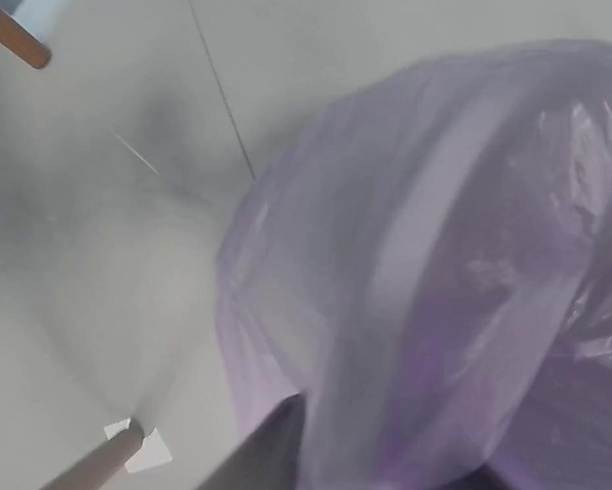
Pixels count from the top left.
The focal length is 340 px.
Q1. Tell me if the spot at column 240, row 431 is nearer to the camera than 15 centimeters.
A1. No.

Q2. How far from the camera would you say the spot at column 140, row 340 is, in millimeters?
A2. 317 millimeters.

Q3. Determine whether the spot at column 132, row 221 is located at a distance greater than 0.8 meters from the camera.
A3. No.

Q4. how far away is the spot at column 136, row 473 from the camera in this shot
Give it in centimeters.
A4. 30.8 centimeters.

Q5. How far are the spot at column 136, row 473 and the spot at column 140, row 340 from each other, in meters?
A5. 0.150 meters.

